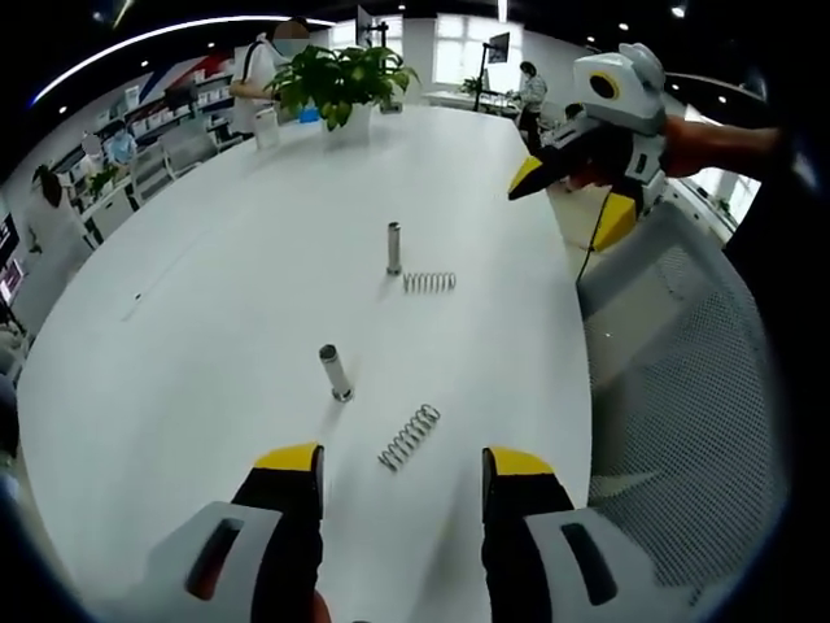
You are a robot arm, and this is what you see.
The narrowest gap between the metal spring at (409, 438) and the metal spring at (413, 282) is 4.7 in.
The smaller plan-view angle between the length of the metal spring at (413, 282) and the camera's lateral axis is 3 deg.
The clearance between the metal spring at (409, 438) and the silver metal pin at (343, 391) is 1.8 in.
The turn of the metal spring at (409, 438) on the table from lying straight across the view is 52 deg.
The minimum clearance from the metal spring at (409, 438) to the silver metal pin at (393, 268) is 5.7 in.
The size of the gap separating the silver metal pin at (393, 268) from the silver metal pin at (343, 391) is 5.2 in.
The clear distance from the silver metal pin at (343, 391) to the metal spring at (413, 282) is 4.6 in.
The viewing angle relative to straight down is 41 deg.
